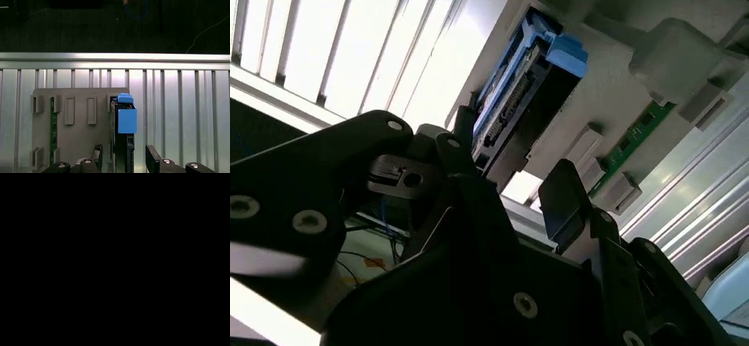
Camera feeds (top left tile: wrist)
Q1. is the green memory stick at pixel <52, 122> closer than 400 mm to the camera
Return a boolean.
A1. True

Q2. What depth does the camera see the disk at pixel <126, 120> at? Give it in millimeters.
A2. 153 mm

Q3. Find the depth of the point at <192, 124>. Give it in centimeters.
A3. 31.5 cm

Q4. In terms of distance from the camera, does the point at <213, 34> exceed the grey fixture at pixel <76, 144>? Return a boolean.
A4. True

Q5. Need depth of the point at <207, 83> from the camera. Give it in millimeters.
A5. 320 mm

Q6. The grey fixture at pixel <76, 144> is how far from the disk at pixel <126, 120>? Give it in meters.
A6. 0.192 m

